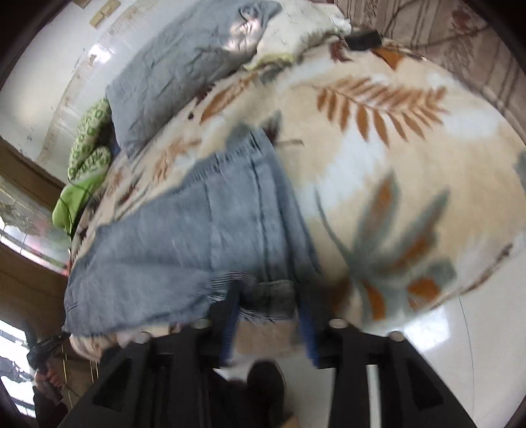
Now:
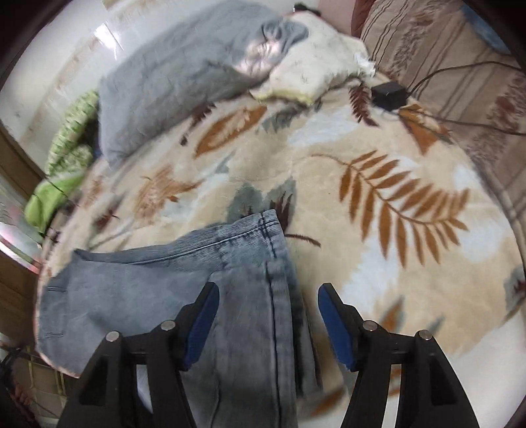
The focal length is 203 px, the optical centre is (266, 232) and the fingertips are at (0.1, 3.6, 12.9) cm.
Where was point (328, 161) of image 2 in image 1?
[307, 89]
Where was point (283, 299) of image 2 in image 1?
[267, 180]
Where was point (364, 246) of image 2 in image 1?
[344, 136]
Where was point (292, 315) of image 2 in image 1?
[277, 193]
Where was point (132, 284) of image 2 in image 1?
[145, 223]
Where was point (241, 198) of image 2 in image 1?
[236, 132]
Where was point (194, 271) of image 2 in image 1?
[196, 190]
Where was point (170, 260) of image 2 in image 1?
[178, 191]
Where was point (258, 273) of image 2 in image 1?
[247, 169]
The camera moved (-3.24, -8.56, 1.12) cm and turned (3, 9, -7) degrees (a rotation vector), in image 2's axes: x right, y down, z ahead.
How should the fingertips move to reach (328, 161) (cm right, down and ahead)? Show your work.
In image 1: (307, 89)
Lens distortion: too large to triangulate
Depth by eye ≈ 21.8 cm
Right of the camera ≈ 7.2 cm
Down from the camera ≈ -8.2 cm
From the fingertips = (right, down, depth) - fingertips = (7.2, -8.2, 21.8) - (0.1, 3.6, 12.9) = (7.1, -11.8, 8.9) cm
Would closing now pinch that exact spot? no
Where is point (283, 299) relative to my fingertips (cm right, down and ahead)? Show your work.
In image 1: (267, 180)
Lens distortion: small
Corrected for the turn = (267, 180) rotated by (-3, -9, 7) degrees = (241, 189)
Shift in y = 189 - 299 = -110 px
Pixels from centre = 189 - 232 = -43 px
Depth = (focal length * move down - pixels from centre * move ahead) / shift = (203 * (-8.56) - (-43) * 1.12) / (-110) = (-1737.68 - (-48.16)) / (-110) = -1689.52 / (-110) = 15.4 cm
Right of the camera ≈ 1.3 cm
Down from the camera ≈ 5.3 cm
From the fingertips = (right, down, depth) - fingertips = (1.3, 5.3, 15.4) - (0.1, 3.6, 12.9) = (1.2, 1.7, 2.5) cm
Would closing now pinch that exact spot? no
